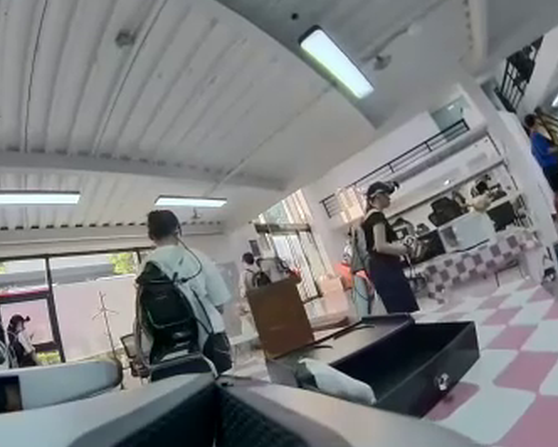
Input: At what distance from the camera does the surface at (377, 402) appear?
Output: Roughly 0.7 feet from the viewpoint.
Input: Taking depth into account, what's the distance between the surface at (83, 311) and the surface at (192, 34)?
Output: Straight line: 13.8 feet.
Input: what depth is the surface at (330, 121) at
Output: Somewhere near 11.6 feet.
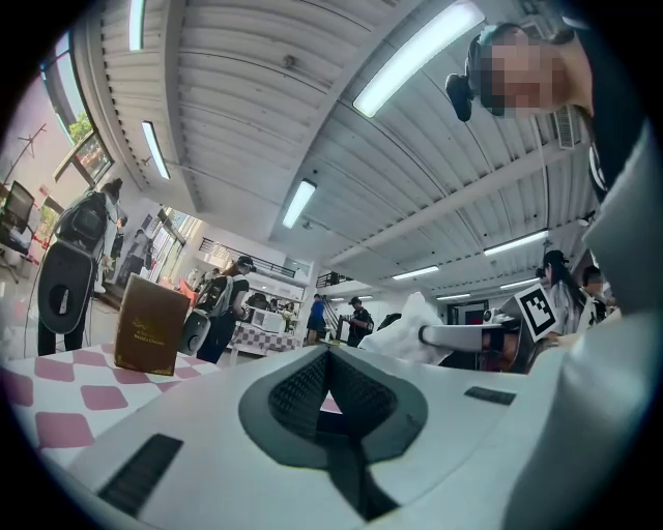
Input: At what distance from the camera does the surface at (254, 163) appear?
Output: Roughly 6.4 feet from the viewpoint.
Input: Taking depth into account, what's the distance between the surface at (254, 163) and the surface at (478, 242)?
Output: Straight line: 14.3 feet.
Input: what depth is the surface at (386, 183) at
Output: Somewhere near 6.5 feet.
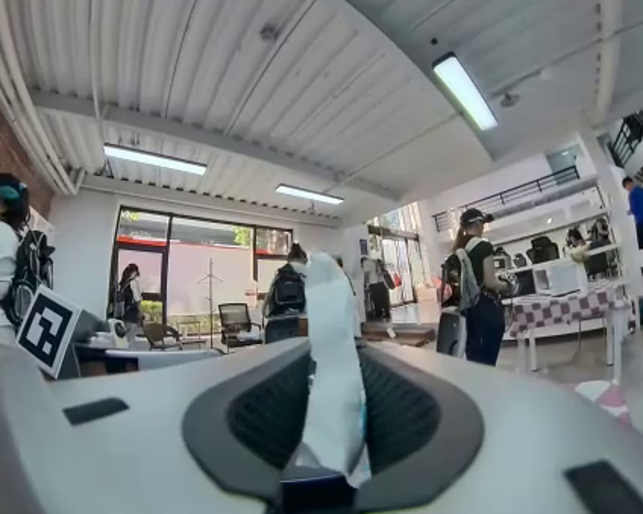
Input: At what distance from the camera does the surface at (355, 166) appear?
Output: Roughly 11.0 feet from the viewpoint.
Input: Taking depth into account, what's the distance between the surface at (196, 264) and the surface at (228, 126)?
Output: Straight line: 9.1 feet.
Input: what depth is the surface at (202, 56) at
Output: Somewhere near 4.5 feet.
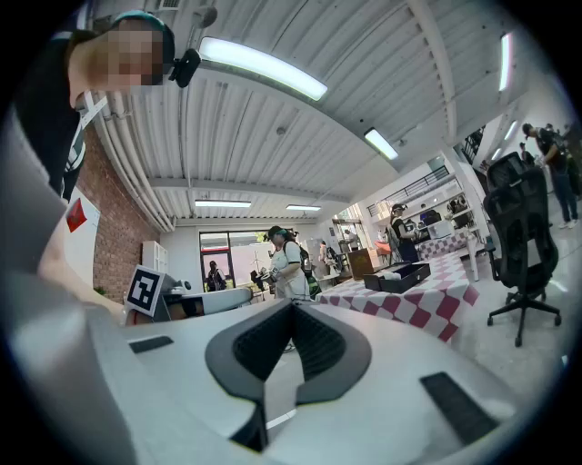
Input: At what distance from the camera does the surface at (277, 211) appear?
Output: Roughly 15.6 feet from the viewpoint.
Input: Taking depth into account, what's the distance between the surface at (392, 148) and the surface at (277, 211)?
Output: Straight line: 12.2 feet.
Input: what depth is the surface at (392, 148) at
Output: Somewhere near 6.5 feet.
